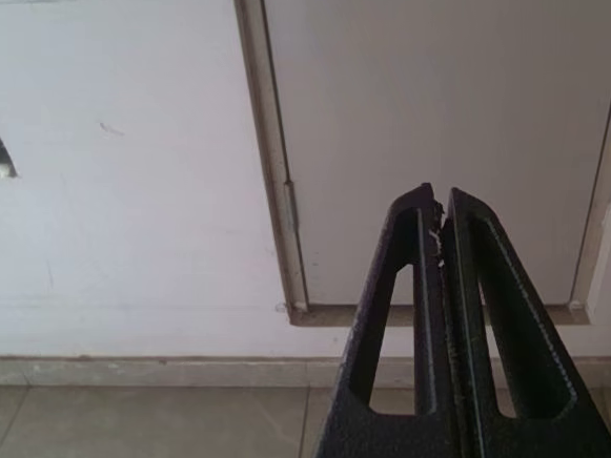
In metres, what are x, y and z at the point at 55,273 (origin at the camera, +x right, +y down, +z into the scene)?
(-0.443, 0.080, 1.272)

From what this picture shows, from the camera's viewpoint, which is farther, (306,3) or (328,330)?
(328,330)

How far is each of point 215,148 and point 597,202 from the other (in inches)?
24.16

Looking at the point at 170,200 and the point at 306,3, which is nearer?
the point at 306,3

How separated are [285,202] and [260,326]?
288mm

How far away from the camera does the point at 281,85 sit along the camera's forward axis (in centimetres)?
100.3

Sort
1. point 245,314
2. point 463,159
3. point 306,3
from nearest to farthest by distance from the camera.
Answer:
point 306,3 → point 463,159 → point 245,314

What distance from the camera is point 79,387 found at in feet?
4.759

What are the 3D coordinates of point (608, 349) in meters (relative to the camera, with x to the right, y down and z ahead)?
(0.575, 0.227, 1.229)

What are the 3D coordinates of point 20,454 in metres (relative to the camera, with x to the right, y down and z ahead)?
(-0.541, 0.433, 1.358)

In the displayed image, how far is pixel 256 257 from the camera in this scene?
1.190m

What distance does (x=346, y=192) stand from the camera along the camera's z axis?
1.116m

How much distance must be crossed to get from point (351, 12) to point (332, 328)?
60.6 centimetres

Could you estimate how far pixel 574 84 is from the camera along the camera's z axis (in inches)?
37.06

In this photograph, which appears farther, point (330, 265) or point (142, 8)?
point (330, 265)

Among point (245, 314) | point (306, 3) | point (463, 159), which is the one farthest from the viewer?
point (245, 314)

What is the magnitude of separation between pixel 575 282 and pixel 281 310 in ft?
1.768

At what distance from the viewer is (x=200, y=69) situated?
0.973 m

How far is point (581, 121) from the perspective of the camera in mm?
976

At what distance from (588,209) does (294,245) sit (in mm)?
500

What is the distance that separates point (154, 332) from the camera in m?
1.351

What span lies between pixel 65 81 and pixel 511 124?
65.0 cm

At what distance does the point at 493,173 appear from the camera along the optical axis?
1.056 m
